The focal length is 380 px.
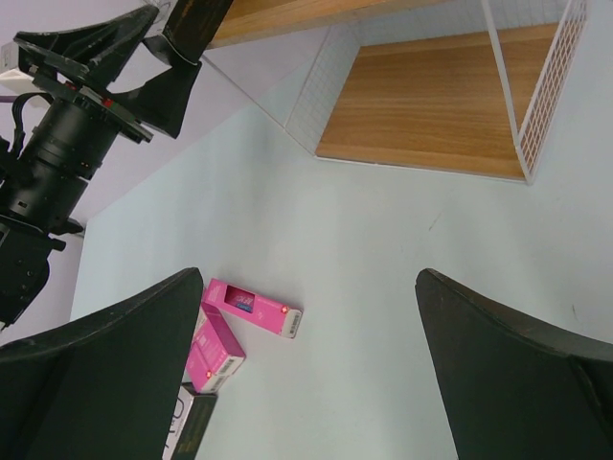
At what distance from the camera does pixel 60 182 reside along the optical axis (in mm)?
313

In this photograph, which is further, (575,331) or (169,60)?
(169,60)

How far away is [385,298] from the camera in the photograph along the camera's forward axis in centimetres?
42.8

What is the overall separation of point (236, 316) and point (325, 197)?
21.7 centimetres

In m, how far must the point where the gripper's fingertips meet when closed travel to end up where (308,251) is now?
0.36

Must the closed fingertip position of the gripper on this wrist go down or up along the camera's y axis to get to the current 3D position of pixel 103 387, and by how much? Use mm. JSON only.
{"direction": "down", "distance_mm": 17}

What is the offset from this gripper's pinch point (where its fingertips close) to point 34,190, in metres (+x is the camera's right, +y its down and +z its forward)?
(-0.226, -0.052, 0.155)

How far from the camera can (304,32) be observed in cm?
61.6

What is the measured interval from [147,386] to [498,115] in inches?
16.95

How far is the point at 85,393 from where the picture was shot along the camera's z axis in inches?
2.93

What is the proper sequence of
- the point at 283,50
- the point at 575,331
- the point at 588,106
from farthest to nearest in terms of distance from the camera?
the point at 283,50
the point at 588,106
the point at 575,331

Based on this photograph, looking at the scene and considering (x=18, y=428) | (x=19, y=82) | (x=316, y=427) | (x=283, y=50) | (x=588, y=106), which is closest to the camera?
(x=18, y=428)

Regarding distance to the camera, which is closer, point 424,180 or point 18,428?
point 18,428

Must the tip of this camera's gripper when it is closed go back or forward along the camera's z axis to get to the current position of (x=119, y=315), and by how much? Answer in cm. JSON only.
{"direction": "back", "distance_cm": 5.5}

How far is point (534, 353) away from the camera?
70 mm

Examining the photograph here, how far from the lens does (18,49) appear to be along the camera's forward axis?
0.32 m

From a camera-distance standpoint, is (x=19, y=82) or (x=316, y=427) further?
(x=316, y=427)

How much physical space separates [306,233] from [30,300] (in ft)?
1.05

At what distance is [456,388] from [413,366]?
297 mm

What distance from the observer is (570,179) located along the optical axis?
357 mm

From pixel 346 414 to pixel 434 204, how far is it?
0.26 metres

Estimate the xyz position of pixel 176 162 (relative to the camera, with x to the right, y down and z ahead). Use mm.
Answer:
(-289, -151, 805)

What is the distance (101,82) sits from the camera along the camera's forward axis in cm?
29.8

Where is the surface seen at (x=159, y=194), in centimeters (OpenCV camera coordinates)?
(-32.7, -8.3, 80.6)

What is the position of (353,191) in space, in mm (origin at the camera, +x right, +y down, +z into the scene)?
(58, -55, 504)

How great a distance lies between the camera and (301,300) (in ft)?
1.62

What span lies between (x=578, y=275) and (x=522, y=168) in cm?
10.8
